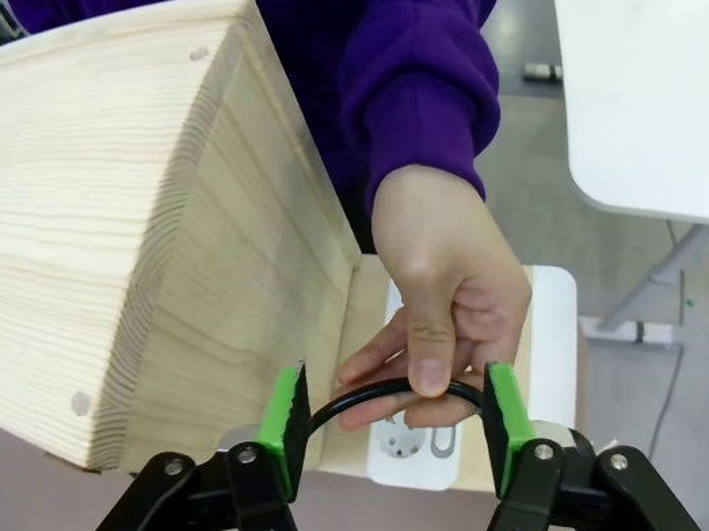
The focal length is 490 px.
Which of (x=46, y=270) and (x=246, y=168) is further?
(x=246, y=168)

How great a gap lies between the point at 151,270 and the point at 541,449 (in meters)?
0.131

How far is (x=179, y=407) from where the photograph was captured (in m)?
0.181

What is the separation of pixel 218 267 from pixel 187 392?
0.055 meters

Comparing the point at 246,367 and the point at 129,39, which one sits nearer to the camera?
the point at 129,39

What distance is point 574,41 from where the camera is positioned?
0.592 metres

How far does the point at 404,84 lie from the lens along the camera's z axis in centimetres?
24.6

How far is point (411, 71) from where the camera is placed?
24.6 cm

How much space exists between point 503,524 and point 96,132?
0.638 feet

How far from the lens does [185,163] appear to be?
0.560ft

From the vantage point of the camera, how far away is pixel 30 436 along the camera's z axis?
13.3cm

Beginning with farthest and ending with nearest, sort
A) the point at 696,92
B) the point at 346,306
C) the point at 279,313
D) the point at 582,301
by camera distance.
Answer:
the point at 582,301, the point at 696,92, the point at 346,306, the point at 279,313

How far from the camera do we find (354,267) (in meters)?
0.447

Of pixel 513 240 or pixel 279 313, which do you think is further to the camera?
pixel 513 240

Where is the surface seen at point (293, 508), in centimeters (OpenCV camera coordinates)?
(-6.0, 23.1, 42.5)

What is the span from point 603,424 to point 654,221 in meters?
0.662

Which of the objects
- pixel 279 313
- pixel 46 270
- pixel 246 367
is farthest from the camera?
pixel 279 313

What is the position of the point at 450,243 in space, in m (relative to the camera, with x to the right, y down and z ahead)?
(0.041, -0.010, 0.208)

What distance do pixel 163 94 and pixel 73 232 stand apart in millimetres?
64

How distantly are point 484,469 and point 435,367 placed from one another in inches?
8.68

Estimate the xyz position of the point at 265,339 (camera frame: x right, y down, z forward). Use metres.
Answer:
(-0.049, 0.040, 0.264)

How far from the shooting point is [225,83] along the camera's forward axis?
0.189 meters

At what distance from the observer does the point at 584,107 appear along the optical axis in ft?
1.797
